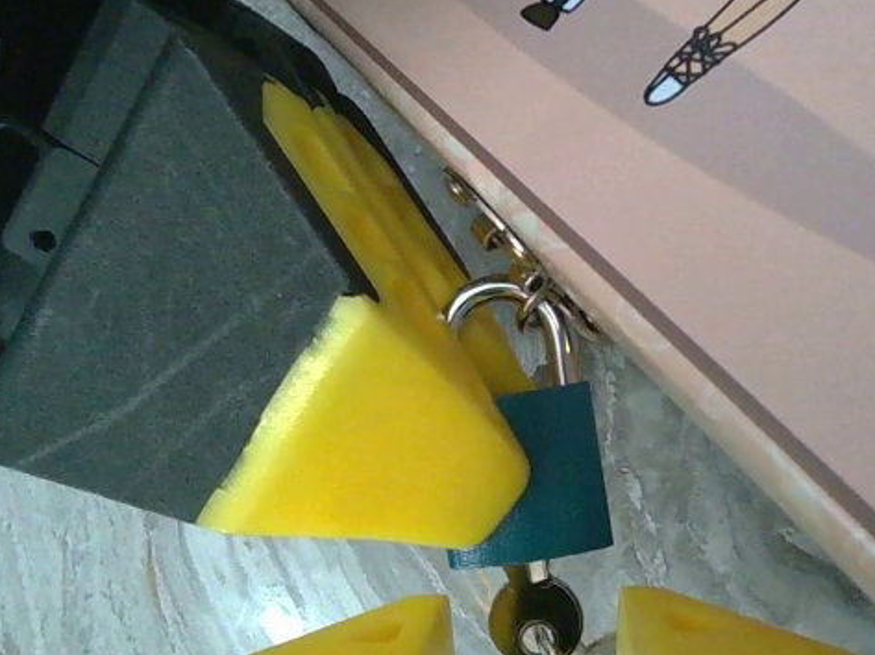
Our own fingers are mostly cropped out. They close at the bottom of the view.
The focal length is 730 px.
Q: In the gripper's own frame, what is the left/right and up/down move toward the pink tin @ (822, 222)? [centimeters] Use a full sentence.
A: Aligning the claw with the pink tin @ (822, 222) in the gripper frame takes 3.4 cm to the right and 4.9 cm up.
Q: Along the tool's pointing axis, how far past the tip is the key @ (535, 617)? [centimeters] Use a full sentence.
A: The approach depth from the fingertips to the key @ (535, 617) is about 1.1 cm.
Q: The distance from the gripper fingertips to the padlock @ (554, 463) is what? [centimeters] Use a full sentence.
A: The Euclidean distance from the gripper fingertips to the padlock @ (554, 463) is 2.2 cm.
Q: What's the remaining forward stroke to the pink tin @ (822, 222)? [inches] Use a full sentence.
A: For the fingertips to be even with the pink tin @ (822, 222), the arm must advance 0.5 in.
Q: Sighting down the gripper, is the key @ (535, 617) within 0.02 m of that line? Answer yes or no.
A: Yes
